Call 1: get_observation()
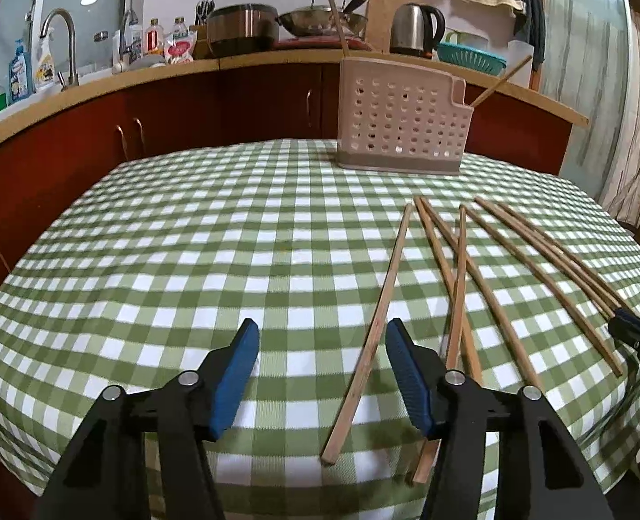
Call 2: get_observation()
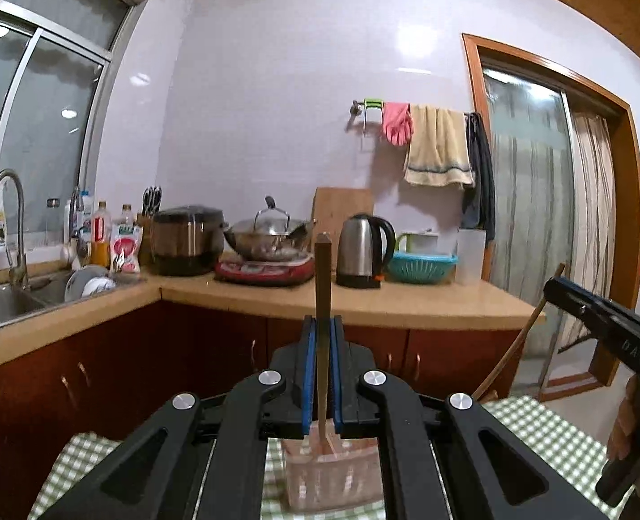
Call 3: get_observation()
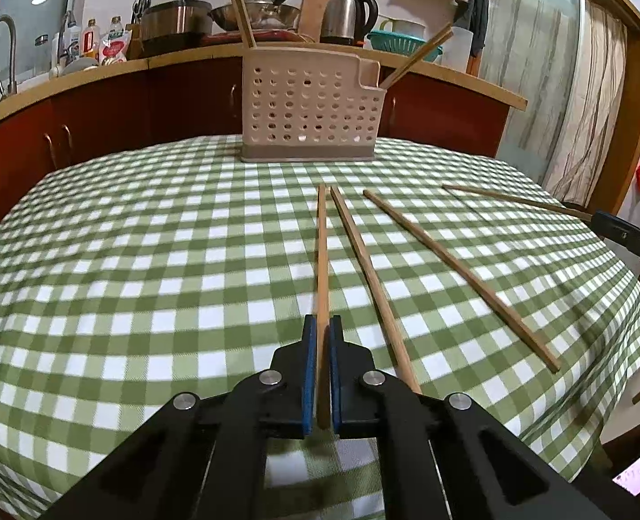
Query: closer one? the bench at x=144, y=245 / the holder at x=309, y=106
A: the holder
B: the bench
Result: B
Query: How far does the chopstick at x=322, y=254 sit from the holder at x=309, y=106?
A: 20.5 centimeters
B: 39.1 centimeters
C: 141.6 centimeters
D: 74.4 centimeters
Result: A
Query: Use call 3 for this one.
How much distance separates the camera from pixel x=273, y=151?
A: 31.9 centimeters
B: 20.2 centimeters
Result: A
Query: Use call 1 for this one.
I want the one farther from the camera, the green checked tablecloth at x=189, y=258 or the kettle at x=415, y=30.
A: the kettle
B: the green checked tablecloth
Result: A
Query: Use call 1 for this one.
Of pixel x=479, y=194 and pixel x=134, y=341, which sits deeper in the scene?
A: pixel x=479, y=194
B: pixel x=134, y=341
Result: A
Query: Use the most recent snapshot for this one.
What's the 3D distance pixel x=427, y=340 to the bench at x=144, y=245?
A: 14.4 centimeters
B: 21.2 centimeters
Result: B
